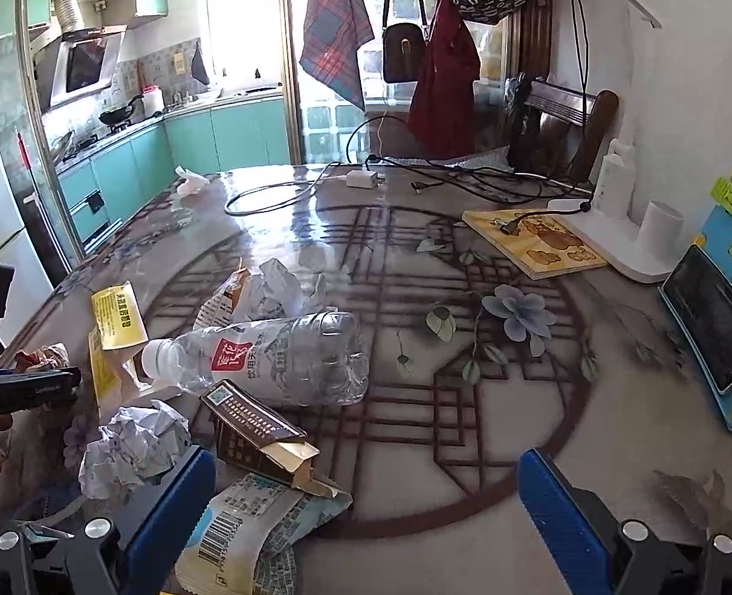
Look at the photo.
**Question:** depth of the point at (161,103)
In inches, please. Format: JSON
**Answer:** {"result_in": 96.5}

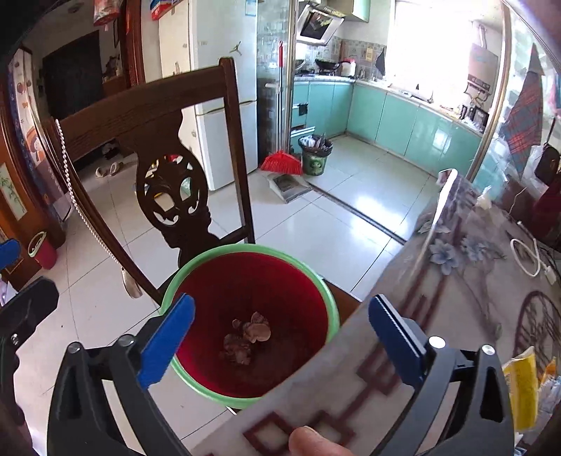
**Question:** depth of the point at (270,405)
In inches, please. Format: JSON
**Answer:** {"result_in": 5.7}

